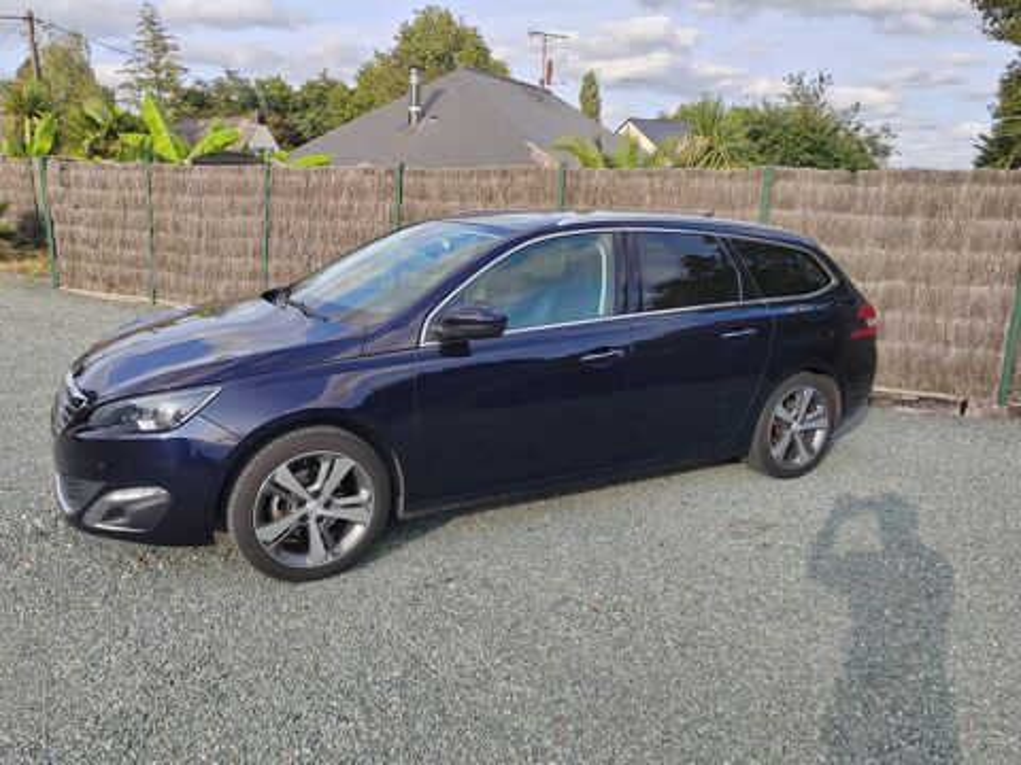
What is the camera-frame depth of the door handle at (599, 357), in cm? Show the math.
Edges: (580, 362), (625, 351)
Actual size across the line of sight ≈ 21.1 cm
Apparent size = sqrt((625 - 580)^2 + (362 - 351)^2) = 46 px
Focal length ≈ 800 px
Distance from the camera = focal length * actual size / apparent size = 800 * 21.1 / 46 = 367.0 cm
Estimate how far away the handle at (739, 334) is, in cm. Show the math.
Edges: (720, 337), (758, 331)
Actual size across the line of sight ≈ 19.0 cm
Apparent size = sqrt((758 - 720)^2 + (337 - 331)^2) = 38 px
Distance from the camera = focal length * actual size / apparent size = 800 * 19.0 / 38 = 400.0 cm
